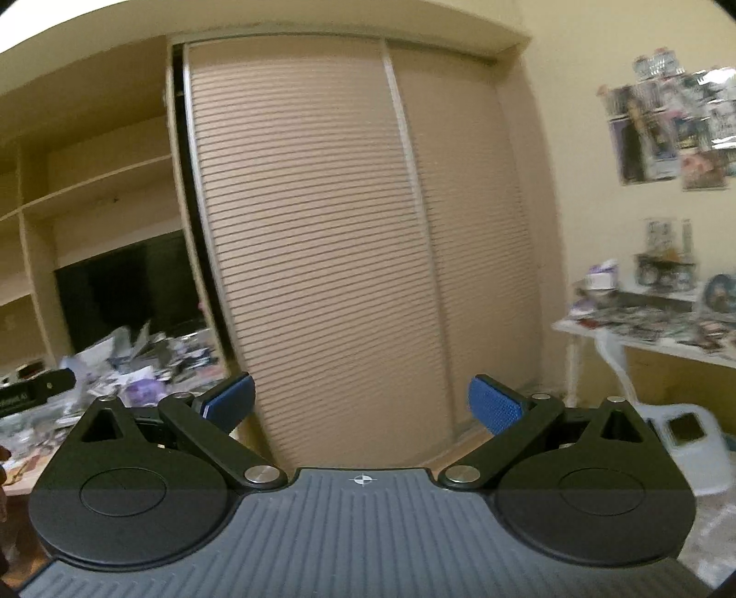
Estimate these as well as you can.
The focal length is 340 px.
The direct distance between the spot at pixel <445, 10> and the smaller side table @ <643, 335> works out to 130.3 centimetres.
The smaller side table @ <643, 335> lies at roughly 74.0 centimetres from the camera.
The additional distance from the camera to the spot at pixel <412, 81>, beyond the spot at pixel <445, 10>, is 23.4 centimetres.
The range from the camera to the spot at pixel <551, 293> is 155.1 centimetres.
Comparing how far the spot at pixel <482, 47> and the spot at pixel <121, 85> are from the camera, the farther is the spot at pixel <482, 47>.
